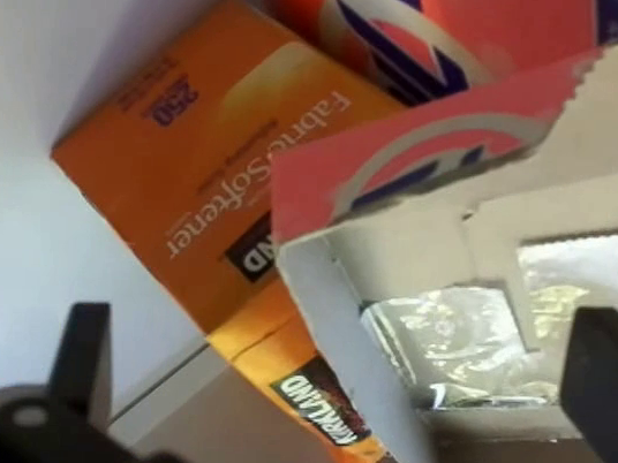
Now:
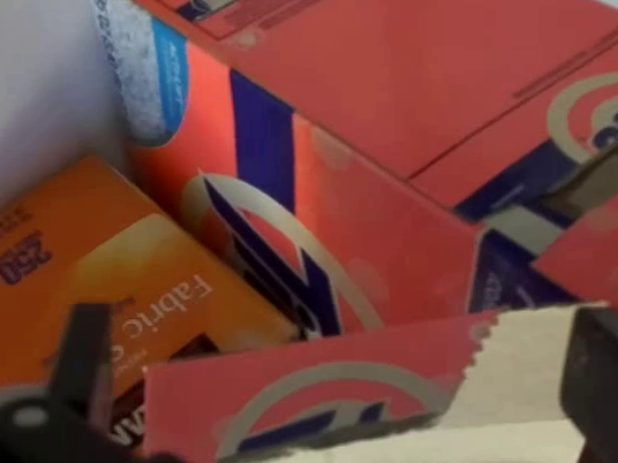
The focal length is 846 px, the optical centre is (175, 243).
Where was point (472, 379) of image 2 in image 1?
[572, 112]
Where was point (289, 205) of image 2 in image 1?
[416, 3]
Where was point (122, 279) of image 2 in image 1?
[265, 105]
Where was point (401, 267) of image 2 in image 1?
[527, 39]
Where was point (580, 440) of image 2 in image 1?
out of view
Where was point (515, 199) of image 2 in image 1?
out of view
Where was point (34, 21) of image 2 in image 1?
out of view
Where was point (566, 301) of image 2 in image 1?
out of view
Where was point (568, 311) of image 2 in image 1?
out of view
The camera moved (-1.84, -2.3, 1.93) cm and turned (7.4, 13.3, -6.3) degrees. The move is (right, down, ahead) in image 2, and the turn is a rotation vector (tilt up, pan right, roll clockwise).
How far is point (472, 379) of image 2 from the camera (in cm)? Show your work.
Same point in image 1: (572, 112)
Lens distortion: small
Corrected for the turn = (572, 112) rotated by (-7.4, -13.3, 6.3) degrees = (355, 258)
Parallax in y = 258 − 379 = -121 px
Pixels from centre = 258 − 243 = 15 px
Depth = (focal length × move down − pixels from centre × move ahead) ÷ parallax = (846 × (-2.3) − 15 × 1.93) ÷ (-121) = (-1945.8 − 28.95) ÷ (-121) = -1974.75 ÷ (-121) = 16.3 cm
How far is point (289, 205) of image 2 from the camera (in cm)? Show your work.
Same point in image 1: (416, 3)
Lens distortion: small
Corrected for the turn = (416, 3) rotated by (-7.4, -13.3, 6.3) degrees = (227, 140)
Parallax in y = 140 − 205 = -65 px
Pixels from centre = 140 − 243 = -103 px
Depth = (focal length × move down − pixels from centre × move ahead) ÷ parallax = (846 × (-2.3) − (-103) × 1.93) ÷ (-65) = (-1945.8 − (-198.79)) ÷ (-65) = -1747.01 ÷ (-65) = 26.9 cm
